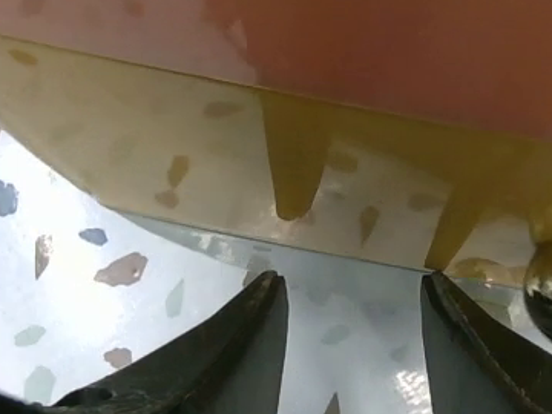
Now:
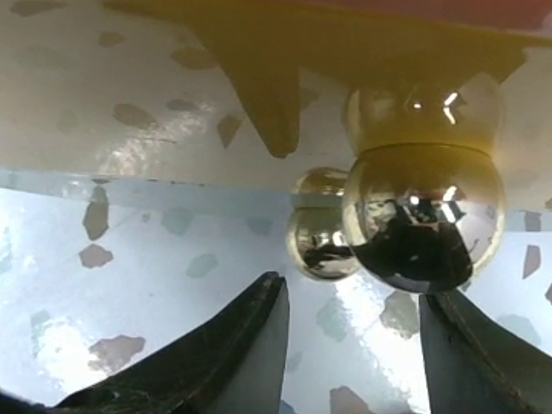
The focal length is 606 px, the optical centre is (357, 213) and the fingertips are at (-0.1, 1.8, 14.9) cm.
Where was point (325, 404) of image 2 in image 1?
out of view
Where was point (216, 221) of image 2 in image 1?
[351, 298]
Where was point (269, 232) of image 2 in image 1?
[395, 312]
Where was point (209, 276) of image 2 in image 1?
[340, 345]
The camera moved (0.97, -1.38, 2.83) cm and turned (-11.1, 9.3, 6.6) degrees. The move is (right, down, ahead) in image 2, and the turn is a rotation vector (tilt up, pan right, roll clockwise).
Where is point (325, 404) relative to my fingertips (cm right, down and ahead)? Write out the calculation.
Match in image 1: out of view, so can't triangulate
Depth by eye: about 21.4 cm
Right of the camera = (x - centre x) * depth / focal length = (325 - 357) * 21.4 / 606 = -1.1 cm
Down from the camera = (y - centre y) * depth / focal length = (404 - 213) * 21.4 / 606 = 6.7 cm
From the fingertips = (right, down, depth) - fingertips = (-1.1, 6.7, 21.4) - (-0.1, 1.8, 14.9) = (-1.0, 4.9, 6.5) cm
If I closed now, would that point be between the fingertips? no
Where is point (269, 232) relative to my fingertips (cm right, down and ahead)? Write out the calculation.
Match in image 1: (395, 312)
Lens distortion: small
Without the rotation = (395, 312) rotated by (11.1, -9.3, -6.6) degrees = (301, 195)
Shift in y = 195 - 232 = -37 px
Pixels from centre = 195 - 213 = -18 px
Depth = (focal length * move down - pixels from centre * move ahead) / shift = (606 * (-1.38) - (-18) * 2.83) / (-37) = (-836.28 - (-50.94)) / (-37) = -785.34 / (-37) = 21.2 cm
Right of the camera = (x - centre x) * depth / focal length = (269 - 357) * 21.2 / 606 = -3.1 cm
Down from the camera = (y - centre y) * depth / focal length = (232 - 213) * 21.2 / 606 = 0.7 cm
From the fingertips = (right, down, depth) - fingertips = (-3.1, 0.7, 21.2) - (-0.1, 1.8, 14.9) = (-3.0, -1.1, 6.3) cm
If I closed now, would that point be between the fingertips? no
